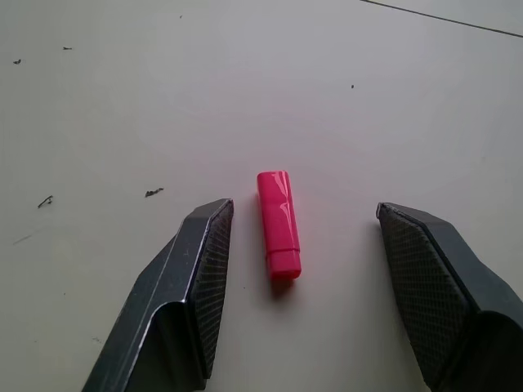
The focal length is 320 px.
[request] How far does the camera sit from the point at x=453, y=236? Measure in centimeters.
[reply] approximately 6.9 centimeters
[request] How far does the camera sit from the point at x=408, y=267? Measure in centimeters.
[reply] approximately 8.0 centimeters
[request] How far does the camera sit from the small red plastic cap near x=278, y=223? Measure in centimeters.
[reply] approximately 9.2 centimeters
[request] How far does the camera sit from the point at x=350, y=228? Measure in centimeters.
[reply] approximately 10.4 centimeters
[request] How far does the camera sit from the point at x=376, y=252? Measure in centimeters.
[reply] approximately 10.0 centimeters
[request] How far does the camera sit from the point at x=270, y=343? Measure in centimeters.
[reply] approximately 8.8 centimeters
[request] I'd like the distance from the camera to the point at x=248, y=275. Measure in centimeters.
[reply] approximately 9.7 centimeters
